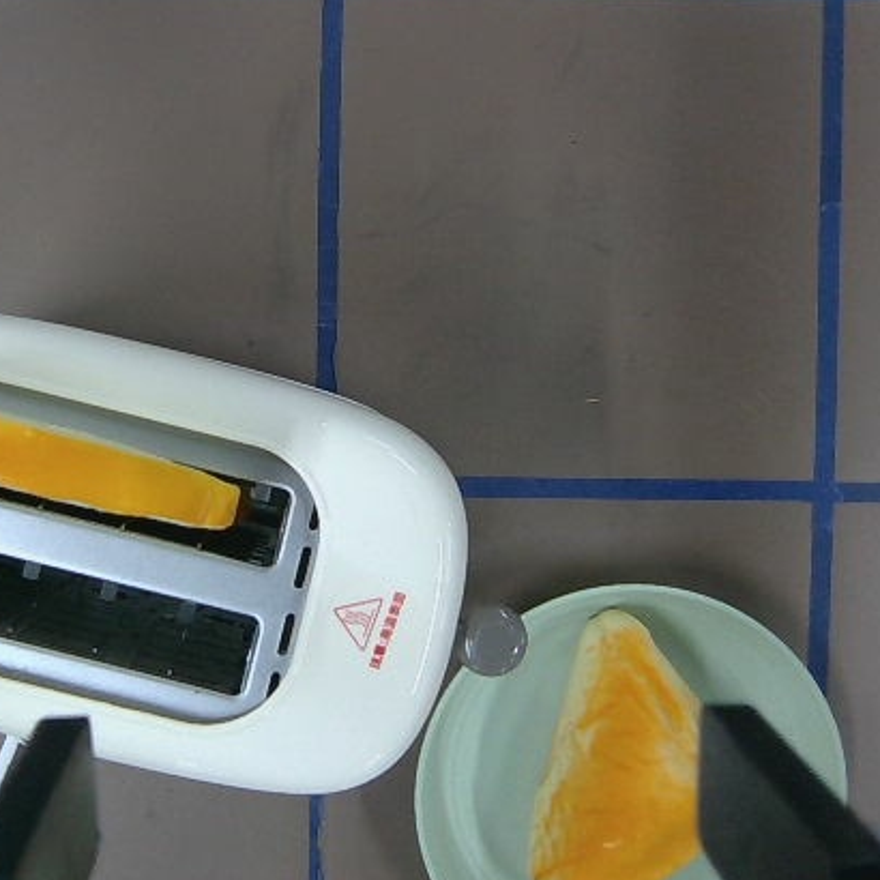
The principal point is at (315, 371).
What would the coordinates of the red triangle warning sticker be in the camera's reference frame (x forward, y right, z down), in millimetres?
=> (313, 13, 77)
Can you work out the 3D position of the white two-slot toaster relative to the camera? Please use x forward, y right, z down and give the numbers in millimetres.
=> (317, -16, 89)
